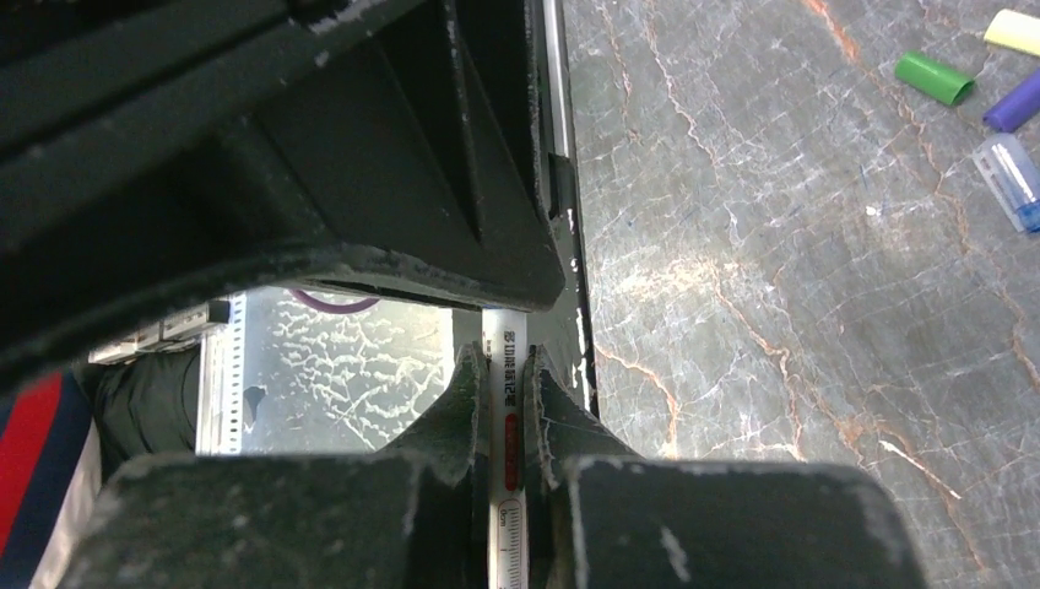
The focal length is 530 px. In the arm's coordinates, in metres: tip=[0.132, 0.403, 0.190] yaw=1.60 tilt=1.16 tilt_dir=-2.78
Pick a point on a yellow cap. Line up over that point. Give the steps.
Yellow cap: pixel (1012, 31)
Where the gripper would land: (713, 368)
Gap right in the image ≈ 0.136 m
Gap up in the image ≈ 0.139 m
Image right, in the arm's axes = (cos(yaw), sin(yaw)) = (cos(1.60), sin(1.60)) = (-0.029, 1.000)
Image up, in the arm's axes = (-sin(yaw), cos(yaw)) = (-1.000, -0.029)
Move = gap right × image right + gap up × image up = 0.136 × (-0.029, 1.000) + 0.139 × (-1.000, -0.029) = (-0.143, 0.132) m
Goal = tip + move = (0.132, 0.403) + (-0.143, 0.132) = (-0.011, 0.535) m
Length of the move = √((-0.143)² + 0.132²) = 0.195 m
Lined up to begin with (within 0.02 m)? 0.195 ≥ 0.02, so no
